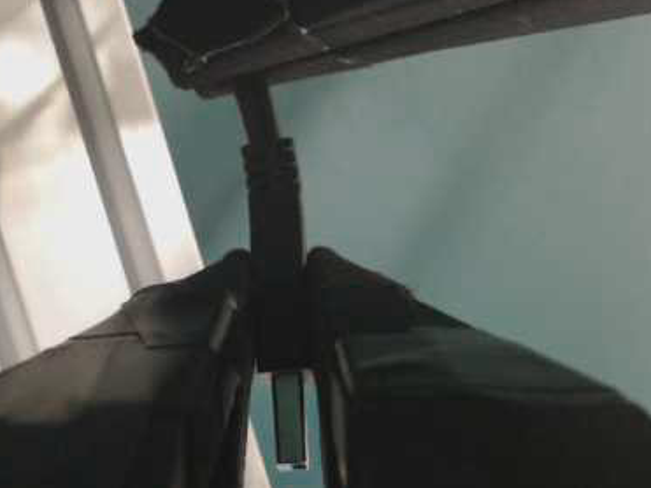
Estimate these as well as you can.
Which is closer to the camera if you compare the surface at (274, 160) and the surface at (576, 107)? surface at (274, 160)
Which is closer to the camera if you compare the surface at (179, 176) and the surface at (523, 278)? surface at (179, 176)
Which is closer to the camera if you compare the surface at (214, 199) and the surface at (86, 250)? surface at (86, 250)
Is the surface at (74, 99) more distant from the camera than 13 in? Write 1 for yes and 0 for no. 0
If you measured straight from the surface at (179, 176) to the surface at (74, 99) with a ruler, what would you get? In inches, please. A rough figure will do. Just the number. 2
